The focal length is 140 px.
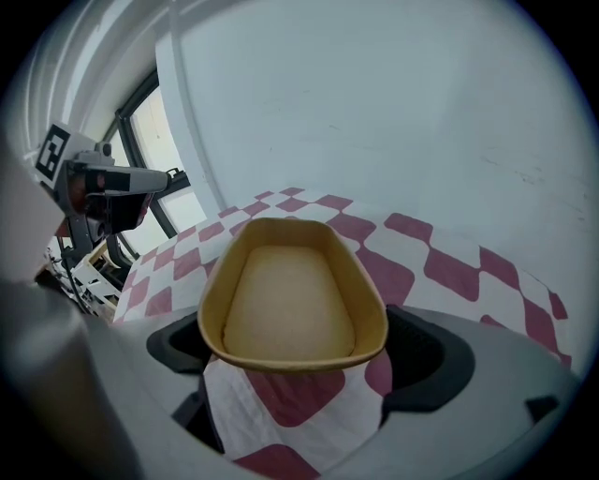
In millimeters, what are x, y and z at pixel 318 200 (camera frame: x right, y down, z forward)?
(51, -97, 362)

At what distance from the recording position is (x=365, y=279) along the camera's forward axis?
9.4 cm

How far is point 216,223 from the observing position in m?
0.363

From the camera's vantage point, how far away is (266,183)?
56.5 cm

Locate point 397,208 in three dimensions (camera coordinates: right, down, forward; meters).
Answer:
(0.444, -0.130, 0.559)

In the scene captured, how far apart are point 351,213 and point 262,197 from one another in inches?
12.09

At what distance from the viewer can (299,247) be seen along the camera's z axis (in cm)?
14.9

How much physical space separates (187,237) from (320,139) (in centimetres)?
53.3

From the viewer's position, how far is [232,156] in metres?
0.502

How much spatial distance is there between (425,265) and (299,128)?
0.532 metres

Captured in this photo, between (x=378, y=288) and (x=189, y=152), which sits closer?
(x=378, y=288)

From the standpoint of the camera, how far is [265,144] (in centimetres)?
47.2

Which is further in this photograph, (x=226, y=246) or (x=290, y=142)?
(x=290, y=142)

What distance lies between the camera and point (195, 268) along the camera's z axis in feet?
0.737

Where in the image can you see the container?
(291, 301)

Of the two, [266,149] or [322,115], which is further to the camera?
[266,149]

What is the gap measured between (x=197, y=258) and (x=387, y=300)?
0.323m

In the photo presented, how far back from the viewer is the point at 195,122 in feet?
1.335
